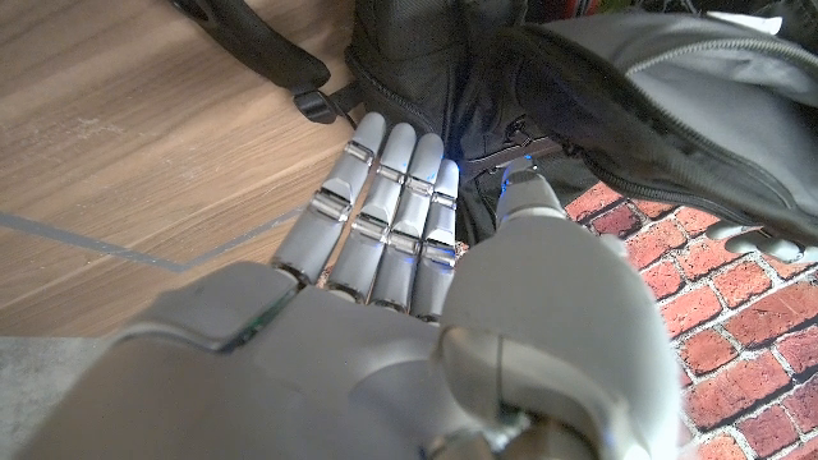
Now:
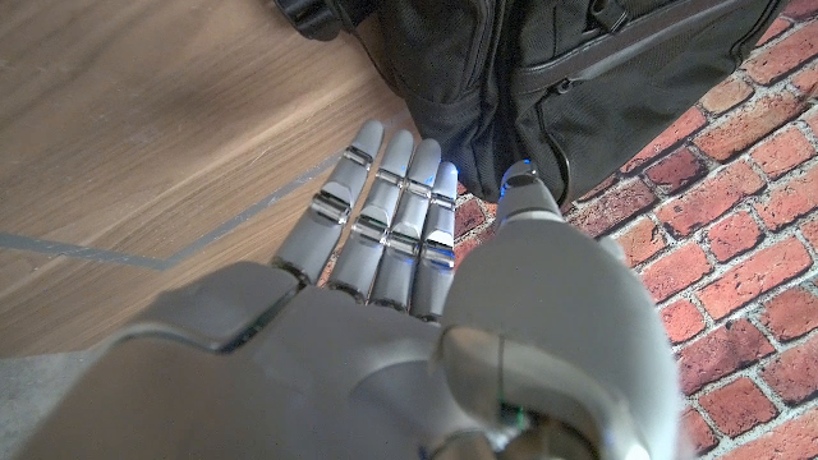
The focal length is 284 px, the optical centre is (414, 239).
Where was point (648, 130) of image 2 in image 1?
[565, 194]
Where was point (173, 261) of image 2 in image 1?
[188, 266]
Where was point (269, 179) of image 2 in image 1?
[275, 207]
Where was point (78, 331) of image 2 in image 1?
[99, 319]
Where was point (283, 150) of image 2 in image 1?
[288, 186]
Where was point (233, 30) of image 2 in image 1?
[264, 112]
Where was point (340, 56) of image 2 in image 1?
[337, 127]
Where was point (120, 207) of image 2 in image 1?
[162, 221]
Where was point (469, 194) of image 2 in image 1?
hidden
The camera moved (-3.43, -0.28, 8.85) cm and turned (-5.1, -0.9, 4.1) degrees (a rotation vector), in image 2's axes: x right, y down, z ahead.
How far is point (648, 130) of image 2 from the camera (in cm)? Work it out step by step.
Match in image 1: (565, 194)
Lens distortion: small, but non-square pixels can throw off triangulation
Depth ≈ 29.9 cm
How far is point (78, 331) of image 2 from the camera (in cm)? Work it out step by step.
Match in image 1: (99, 319)
Lens distortion: small
Corrected for the turn = (99, 319) rotated by (5.1, 0.9, -4.1) degrees = (121, 312)
Parallax in x = 121 - 78 = 43 px
Pixels from centre = 121 - 414 = -293 px
Depth = (focal length × move right - pixels from centre × move ahead) / parallax = (284 × (-3.43) - (-293) × 8.85) / 43 = (-974.12 - (-2593.05)) / 43 = 1618.93 / 43 = 37.6 cm
